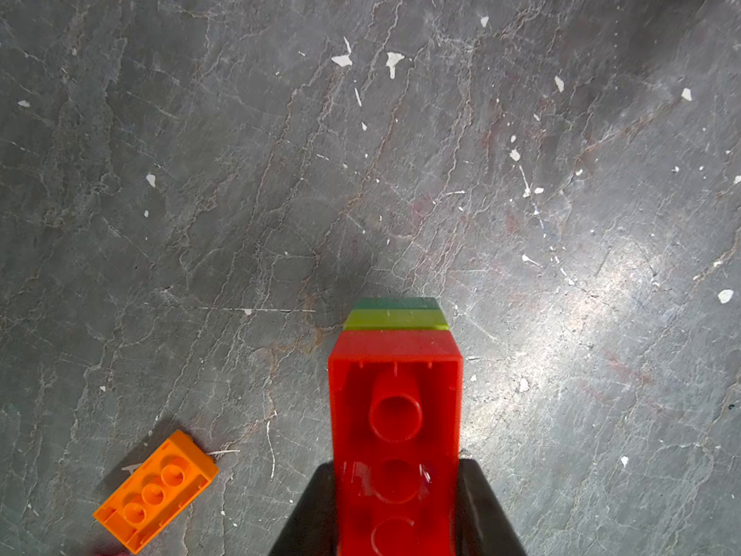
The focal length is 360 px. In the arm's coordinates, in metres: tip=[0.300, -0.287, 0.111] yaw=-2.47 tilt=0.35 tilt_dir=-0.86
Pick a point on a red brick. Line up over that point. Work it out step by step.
Red brick: at (396, 399)
Going straight down, the gripper lands at: (397, 487)
Error right in the picture ~ 0.000 m
Error up in the picture ~ 0.028 m
Picture right, in the arm's axes = (cos(yaw), sin(yaw)) = (cos(-2.47), sin(-2.47)) = (-0.783, -0.622)
Picture up, in the arm's axes = (-sin(yaw), cos(yaw)) = (0.622, -0.783)
Move = error right * picture right + error up * picture up = 0.000 * (-0.783, -0.622) + 0.028 * (0.622, -0.783) = (0.017, -0.022) m
Goal = tip + move = (0.300, -0.287) + (0.017, -0.022) = (0.317, -0.309) m
Length of the move = sqrt(0.017**2 + (-0.022)**2) = 0.028 m
Lined up before moving (within 0.02 m)? 0.028 >= 0.02, so no
